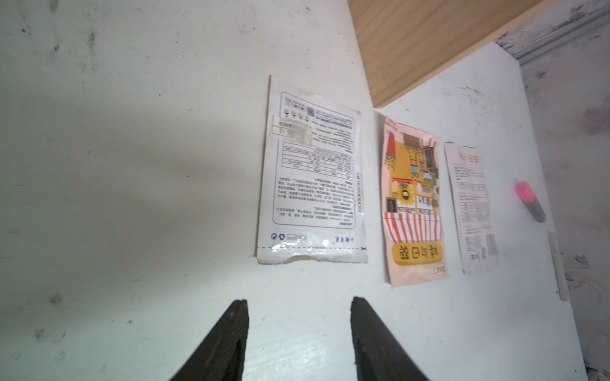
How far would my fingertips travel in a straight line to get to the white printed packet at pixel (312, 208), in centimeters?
9.8cm.
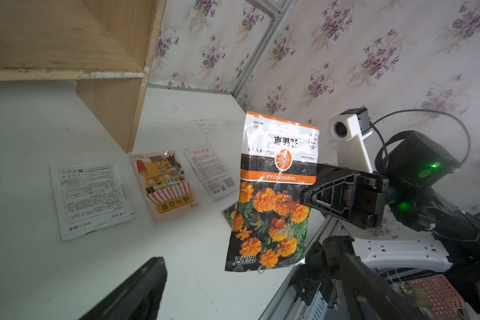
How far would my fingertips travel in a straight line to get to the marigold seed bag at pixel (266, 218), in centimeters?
12.7cm.
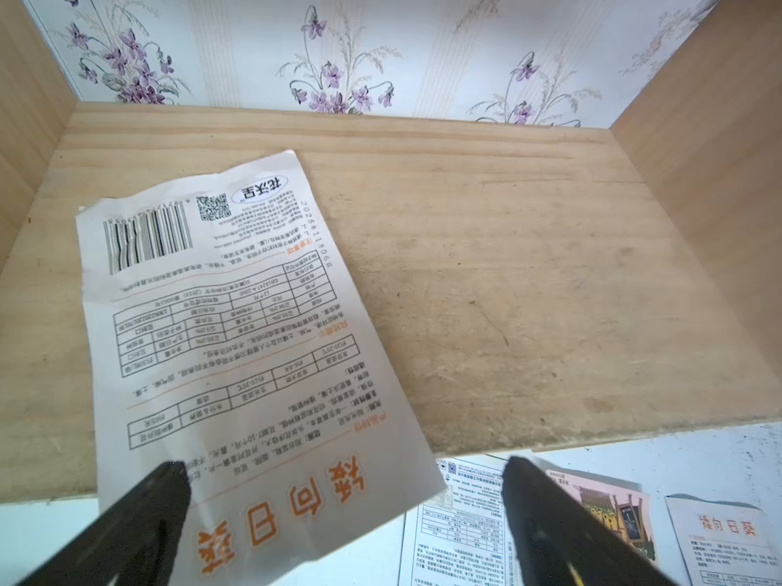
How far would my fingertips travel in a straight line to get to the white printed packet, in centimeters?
5.4cm.
